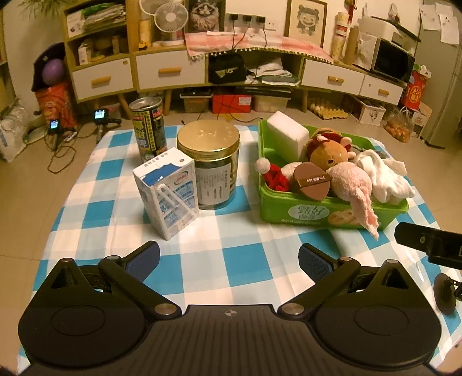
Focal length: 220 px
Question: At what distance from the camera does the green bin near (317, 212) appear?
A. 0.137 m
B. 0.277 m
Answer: B. 0.277 m

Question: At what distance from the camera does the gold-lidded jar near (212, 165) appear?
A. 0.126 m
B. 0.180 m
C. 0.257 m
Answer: C. 0.257 m

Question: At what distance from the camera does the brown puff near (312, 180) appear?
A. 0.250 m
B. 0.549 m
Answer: A. 0.250 m

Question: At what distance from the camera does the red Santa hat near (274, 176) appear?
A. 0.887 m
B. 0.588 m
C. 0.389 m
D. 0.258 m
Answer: D. 0.258 m

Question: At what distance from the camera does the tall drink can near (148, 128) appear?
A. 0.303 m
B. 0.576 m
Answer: A. 0.303 m

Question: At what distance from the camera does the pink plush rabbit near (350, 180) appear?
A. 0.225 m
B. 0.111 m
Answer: A. 0.225 m

